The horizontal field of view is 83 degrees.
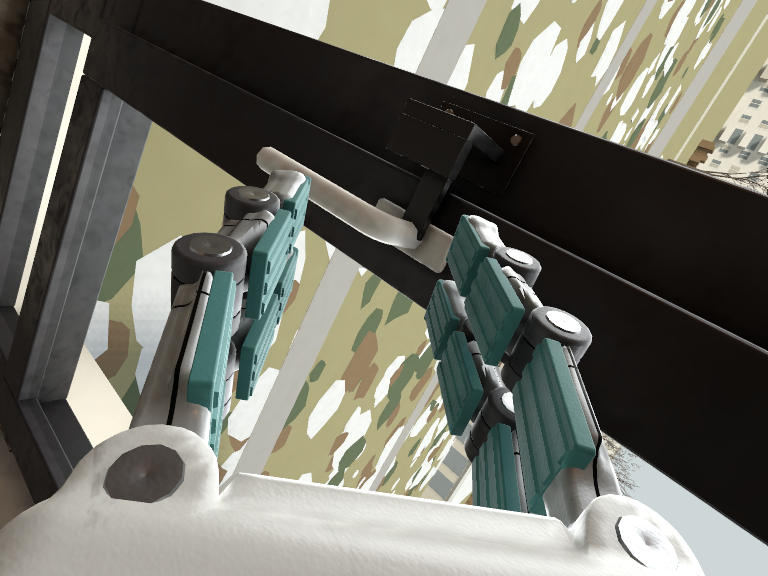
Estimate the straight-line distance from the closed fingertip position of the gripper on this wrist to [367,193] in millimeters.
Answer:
191

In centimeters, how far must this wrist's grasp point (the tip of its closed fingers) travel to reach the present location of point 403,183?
17.7

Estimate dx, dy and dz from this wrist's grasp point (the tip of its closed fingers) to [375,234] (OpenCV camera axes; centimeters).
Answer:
(-0.1, -2.9, 11.4)

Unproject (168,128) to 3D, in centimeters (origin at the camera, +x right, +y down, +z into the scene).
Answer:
(-23.9, -17.7, 48.0)

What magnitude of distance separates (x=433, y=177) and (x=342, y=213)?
0.207 ft

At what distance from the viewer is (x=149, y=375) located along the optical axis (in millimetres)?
66

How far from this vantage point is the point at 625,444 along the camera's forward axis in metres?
0.229

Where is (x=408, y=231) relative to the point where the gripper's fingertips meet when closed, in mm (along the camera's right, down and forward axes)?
(19, -32, 125)

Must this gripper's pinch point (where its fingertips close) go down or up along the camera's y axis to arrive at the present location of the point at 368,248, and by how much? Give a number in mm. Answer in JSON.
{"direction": "up", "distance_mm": 26}

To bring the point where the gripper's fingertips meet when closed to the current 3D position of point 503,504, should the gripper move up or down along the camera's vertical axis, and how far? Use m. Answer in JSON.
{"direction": "down", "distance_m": 0.049}

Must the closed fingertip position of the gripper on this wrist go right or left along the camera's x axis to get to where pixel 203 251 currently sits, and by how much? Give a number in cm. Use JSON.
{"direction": "left", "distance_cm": 3.3}

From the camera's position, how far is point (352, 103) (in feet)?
1.241

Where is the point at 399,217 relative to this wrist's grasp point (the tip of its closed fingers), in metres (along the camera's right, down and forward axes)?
(0.015, -0.046, 0.152)

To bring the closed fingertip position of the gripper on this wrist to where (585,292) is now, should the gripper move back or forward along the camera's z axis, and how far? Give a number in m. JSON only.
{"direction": "forward", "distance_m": 0.093}

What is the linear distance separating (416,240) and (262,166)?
0.417 ft

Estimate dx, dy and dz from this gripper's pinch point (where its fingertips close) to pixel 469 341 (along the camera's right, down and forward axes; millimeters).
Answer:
(32, 21, -6)

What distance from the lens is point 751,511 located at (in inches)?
7.87

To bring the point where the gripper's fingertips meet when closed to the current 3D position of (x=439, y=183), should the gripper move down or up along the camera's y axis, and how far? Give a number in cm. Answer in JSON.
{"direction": "up", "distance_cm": 6.3}

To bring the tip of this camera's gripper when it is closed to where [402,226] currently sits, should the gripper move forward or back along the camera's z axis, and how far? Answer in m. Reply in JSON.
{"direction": "forward", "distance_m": 0.119}
